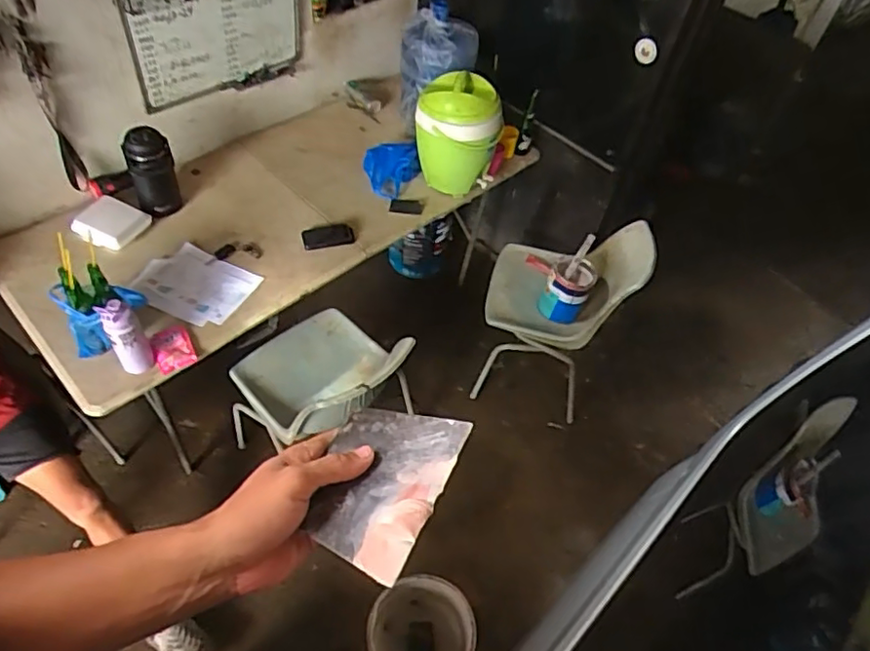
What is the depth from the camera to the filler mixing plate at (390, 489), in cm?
46.0
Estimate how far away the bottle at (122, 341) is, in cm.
154.4
